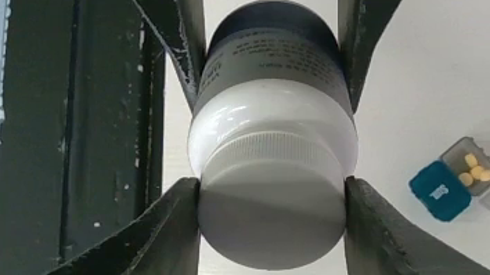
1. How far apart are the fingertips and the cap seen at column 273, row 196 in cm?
roughly 1.2 centimeters
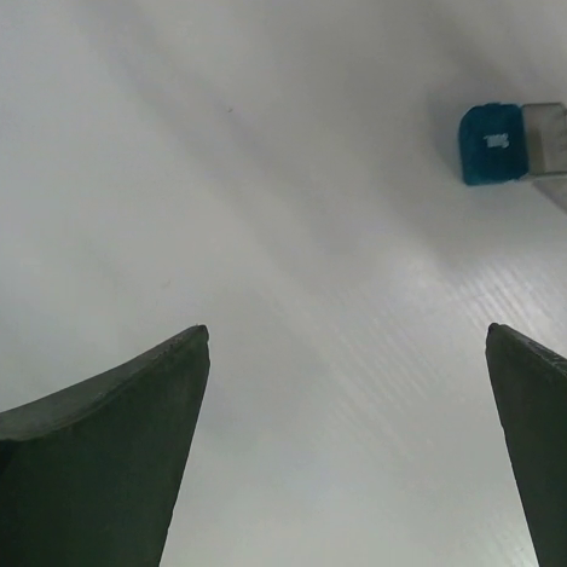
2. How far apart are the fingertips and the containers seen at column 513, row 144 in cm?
roughly 15.6 centimeters
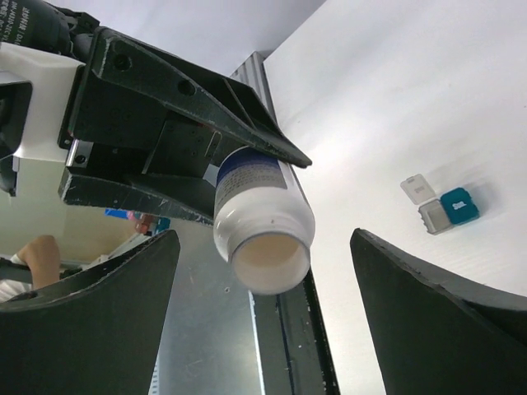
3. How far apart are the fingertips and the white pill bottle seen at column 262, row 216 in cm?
roughly 1.4 centimeters
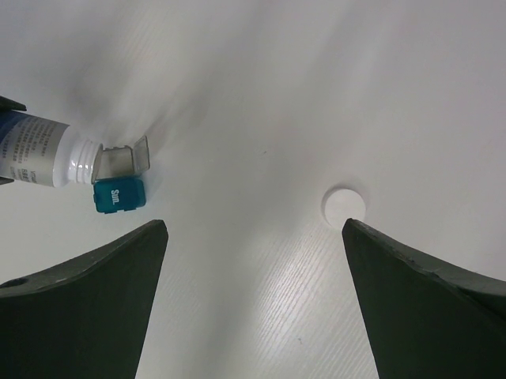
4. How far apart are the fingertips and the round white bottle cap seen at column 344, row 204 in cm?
roughly 16.5 centimeters
